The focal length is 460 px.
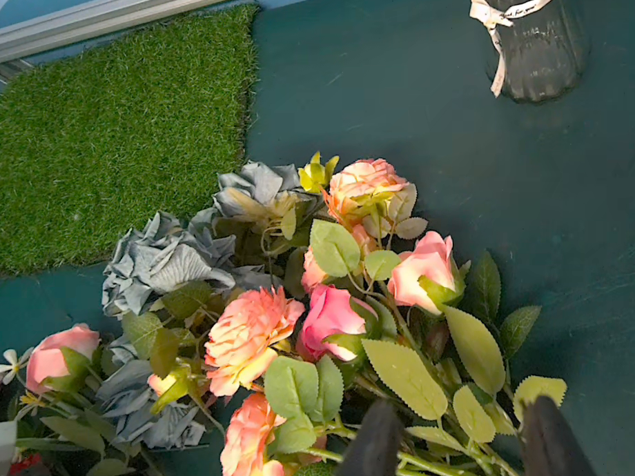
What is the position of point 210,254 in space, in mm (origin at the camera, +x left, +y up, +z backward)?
(83, -10, -439)

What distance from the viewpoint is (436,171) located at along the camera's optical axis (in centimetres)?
44.9

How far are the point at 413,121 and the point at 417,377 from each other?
0.859 ft

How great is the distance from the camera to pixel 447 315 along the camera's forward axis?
359 millimetres

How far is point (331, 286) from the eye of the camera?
0.388 metres

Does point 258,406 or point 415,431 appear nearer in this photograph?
point 415,431

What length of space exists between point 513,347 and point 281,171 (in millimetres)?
265

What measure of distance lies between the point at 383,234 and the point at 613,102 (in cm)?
24.6

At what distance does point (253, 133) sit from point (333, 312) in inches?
11.81

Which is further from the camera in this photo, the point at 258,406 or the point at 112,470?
the point at 112,470

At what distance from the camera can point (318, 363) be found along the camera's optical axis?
0.371 m

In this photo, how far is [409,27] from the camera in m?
0.530

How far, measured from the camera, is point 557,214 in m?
0.370

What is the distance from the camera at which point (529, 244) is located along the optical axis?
377 millimetres

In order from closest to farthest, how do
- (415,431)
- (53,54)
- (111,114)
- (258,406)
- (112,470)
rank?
(415,431)
(258,406)
(112,470)
(111,114)
(53,54)

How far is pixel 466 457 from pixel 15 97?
2.881ft

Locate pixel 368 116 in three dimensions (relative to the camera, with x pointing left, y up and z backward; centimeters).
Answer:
(-5.8, 12.8, -51.7)

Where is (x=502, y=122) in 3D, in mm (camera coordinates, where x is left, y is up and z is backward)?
(-182, 107, -425)

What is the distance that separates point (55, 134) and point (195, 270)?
48.6 centimetres

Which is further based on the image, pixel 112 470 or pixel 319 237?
pixel 112 470

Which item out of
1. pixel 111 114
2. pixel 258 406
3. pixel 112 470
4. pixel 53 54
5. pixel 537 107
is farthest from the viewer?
pixel 53 54

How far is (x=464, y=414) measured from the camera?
308 mm

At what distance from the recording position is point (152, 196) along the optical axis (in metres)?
0.636
